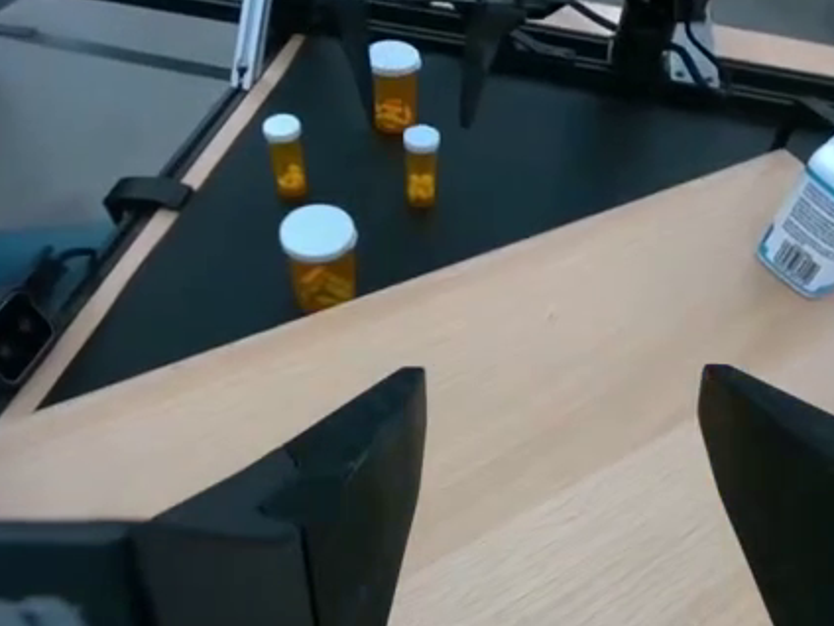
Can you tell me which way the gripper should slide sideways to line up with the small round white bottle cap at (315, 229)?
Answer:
left
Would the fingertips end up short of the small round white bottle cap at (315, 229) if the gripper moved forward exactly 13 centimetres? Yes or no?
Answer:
yes
